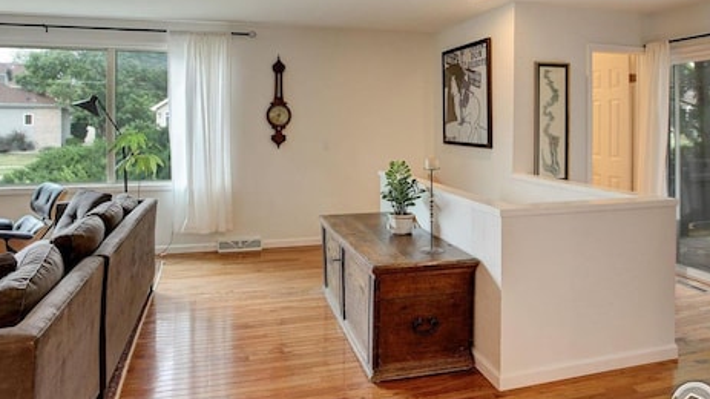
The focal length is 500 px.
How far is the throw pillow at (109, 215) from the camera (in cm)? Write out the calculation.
Edges: (89, 214), (125, 213)
Actual span ~ 22.4 cm
Span in pixels = sqrt((125 - 89)**2 + (214 - 213)**2) = 36 px
Depth = focal length * actual span / span in pixels = 500 * 22.4 / 36 = 311.1 cm
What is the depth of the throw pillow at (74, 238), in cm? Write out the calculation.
Edges: (60, 253), (105, 225)
Actual span ~ 25.3 cm
Span in pixels = sqrt((105 - 60)**2 + (253 - 225)**2) = 53 px
Depth = focal length * actual span / span in pixels = 500 * 25.3 / 53 = 238.7 cm
